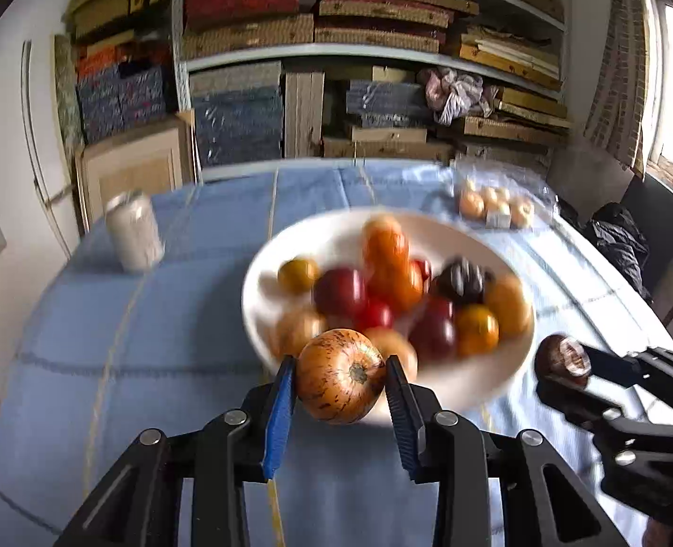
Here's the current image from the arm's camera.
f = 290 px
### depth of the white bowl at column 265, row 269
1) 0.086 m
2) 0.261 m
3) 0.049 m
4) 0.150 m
2

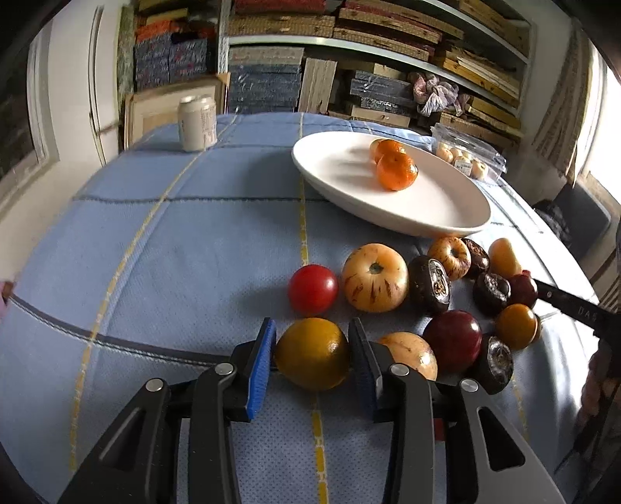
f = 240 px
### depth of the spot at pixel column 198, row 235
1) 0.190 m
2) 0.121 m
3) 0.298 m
1

